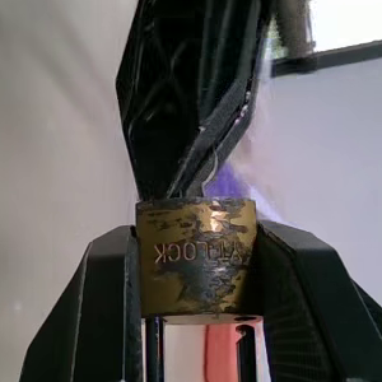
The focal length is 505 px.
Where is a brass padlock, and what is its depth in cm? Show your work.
Location: (195, 274)
Opposite edges: (195, 199), (199, 315)
Apparent size = √((199 − 195)² + (315 − 199)²) = 116 px
Physical size ≈ 2.1 cm
Distance = focal length × physical size ÷ apparent size = 505 × 2.1 ÷ 116 = 9.1 cm
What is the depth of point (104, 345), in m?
0.065
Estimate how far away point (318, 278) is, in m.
0.074
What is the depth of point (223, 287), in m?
0.091
